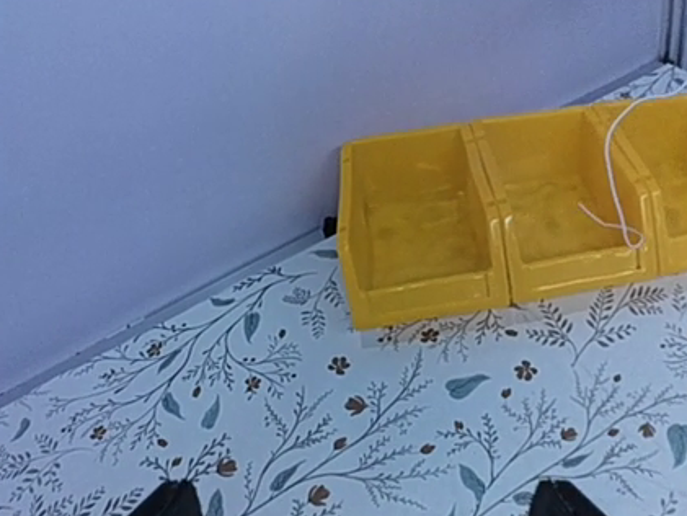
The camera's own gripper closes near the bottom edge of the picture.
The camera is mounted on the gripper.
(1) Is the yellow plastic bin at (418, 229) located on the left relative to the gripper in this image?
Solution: No.
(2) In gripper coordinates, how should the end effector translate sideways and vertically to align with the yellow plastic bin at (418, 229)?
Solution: Right by 4.9 cm; down by 13.4 cm.
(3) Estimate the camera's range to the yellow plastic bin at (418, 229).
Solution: Approx. 51.4 cm.
